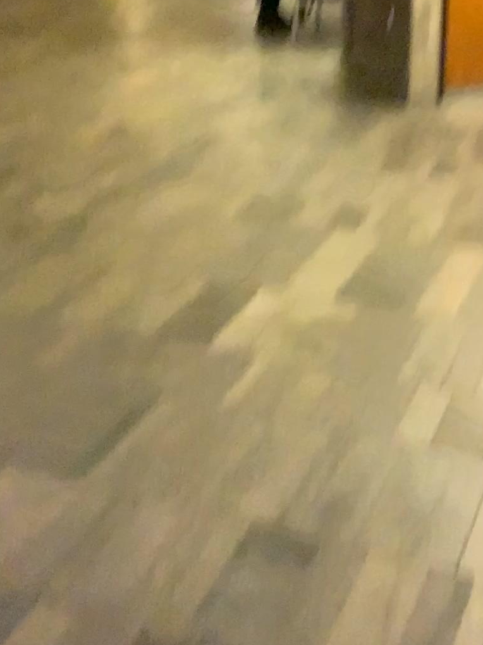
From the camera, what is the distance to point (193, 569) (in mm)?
2486

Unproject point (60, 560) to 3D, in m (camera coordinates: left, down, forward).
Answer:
(0.44, 0.58, 2.54)

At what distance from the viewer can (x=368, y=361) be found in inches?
133

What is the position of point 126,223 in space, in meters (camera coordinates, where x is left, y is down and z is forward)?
(0.53, -0.46, 4.68)

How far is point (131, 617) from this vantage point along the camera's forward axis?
2.35 meters

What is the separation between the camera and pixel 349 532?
258 cm

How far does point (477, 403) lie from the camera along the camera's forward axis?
3095 millimetres

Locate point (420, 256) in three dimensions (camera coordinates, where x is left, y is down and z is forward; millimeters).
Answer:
(-743, -273, 4142)

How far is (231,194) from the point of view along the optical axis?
4935 mm

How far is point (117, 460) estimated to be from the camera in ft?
9.62

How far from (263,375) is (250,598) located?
41.8 inches

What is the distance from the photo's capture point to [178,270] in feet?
13.6

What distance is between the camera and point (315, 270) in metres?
4.05

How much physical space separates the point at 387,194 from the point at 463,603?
280 centimetres
